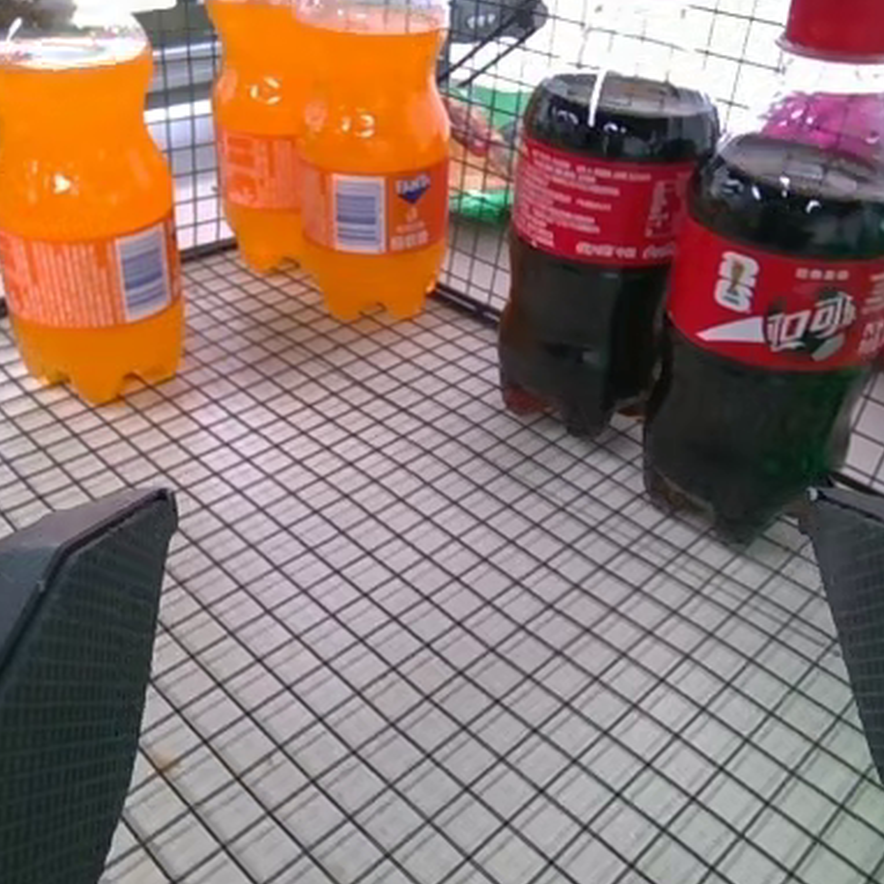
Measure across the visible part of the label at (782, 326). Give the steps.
Actual span ≈ 3.0 cm
Edge pixels: (776, 369), (794, 259)
Span in pixels = √((794 - 776)² + (369 - 259)²) = 111 px
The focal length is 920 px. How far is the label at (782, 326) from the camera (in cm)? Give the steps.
Depth = focal length × actual span / span in pixels = 920 × 3.0 / 111 = 24.9 cm
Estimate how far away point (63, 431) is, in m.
0.33
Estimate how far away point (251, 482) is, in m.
0.31
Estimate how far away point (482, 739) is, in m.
0.23
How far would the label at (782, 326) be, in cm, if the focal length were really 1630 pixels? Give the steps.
Depth = focal length × actual span / span in pixels = 1630 × 3.0 / 111 = 44.1 cm
